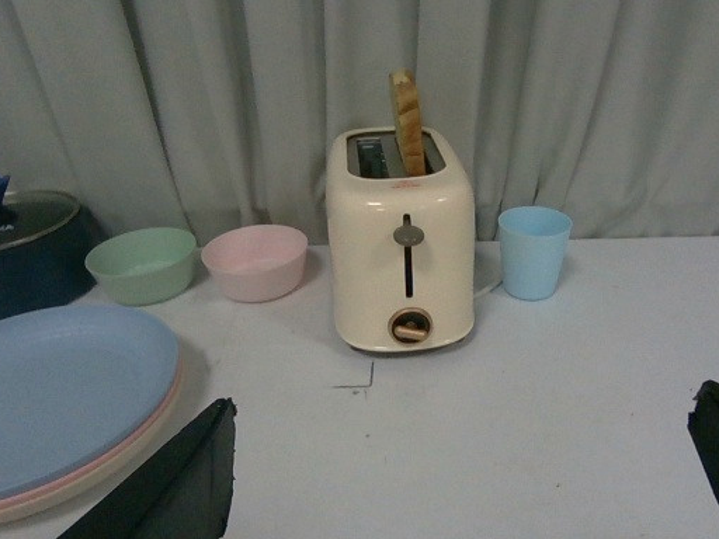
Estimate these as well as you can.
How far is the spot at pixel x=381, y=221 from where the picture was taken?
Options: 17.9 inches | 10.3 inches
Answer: 17.9 inches
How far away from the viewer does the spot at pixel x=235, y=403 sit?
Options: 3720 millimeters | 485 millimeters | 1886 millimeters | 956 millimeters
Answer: 485 millimeters
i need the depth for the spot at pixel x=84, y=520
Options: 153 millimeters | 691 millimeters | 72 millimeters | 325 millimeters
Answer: 72 millimeters
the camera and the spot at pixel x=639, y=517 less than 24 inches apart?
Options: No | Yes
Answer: Yes
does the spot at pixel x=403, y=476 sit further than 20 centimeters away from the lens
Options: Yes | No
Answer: Yes
